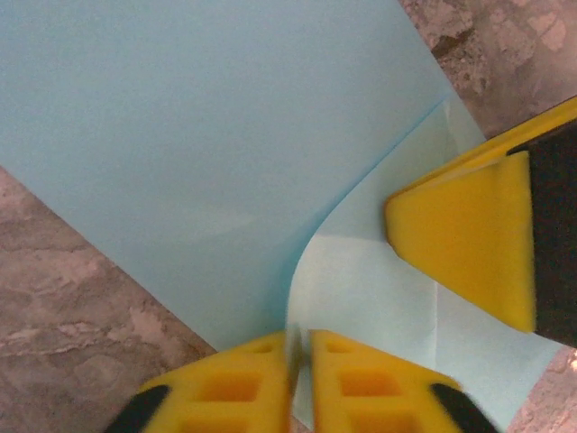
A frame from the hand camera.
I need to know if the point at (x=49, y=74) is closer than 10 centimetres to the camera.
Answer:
Yes.
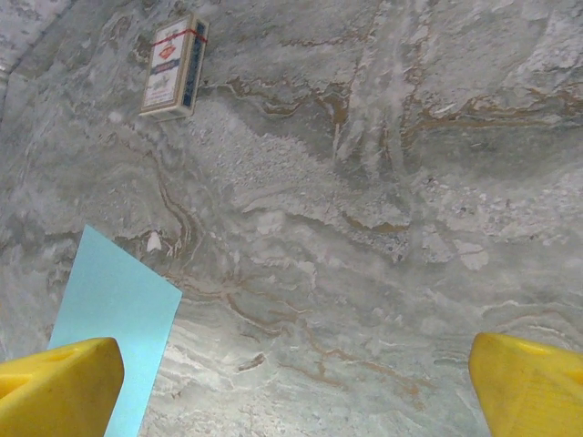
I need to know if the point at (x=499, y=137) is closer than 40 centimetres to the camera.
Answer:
Yes.
